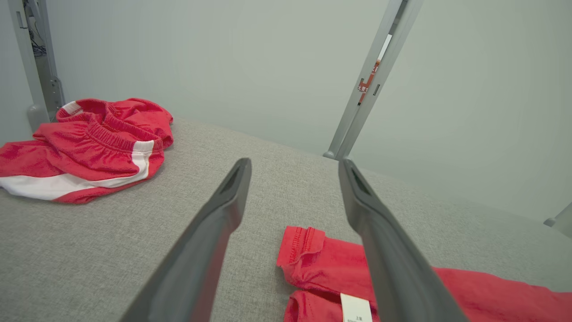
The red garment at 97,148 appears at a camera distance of 23 cm.
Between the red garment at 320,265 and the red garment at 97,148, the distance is 27 cm.
